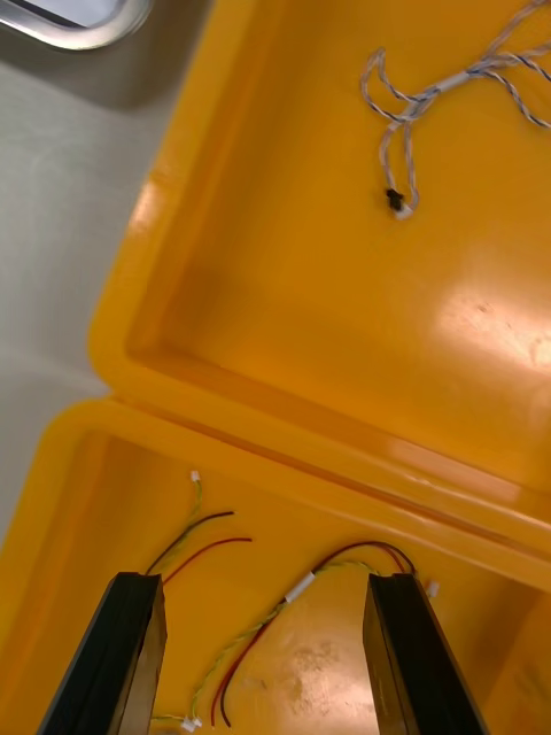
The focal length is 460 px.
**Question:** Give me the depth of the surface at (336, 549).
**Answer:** Approx. 285 mm.

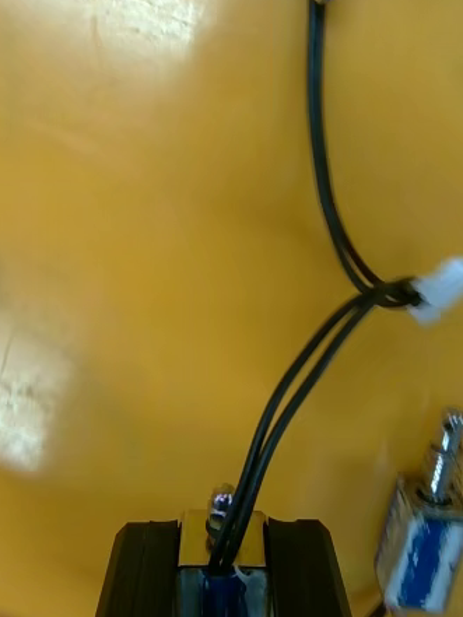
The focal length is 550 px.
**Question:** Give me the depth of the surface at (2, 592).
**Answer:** Approx. 157 mm.

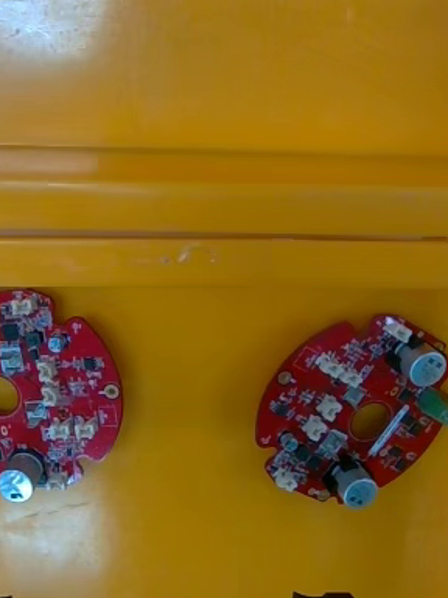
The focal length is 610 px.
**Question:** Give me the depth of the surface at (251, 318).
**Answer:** Approx. 263 mm.

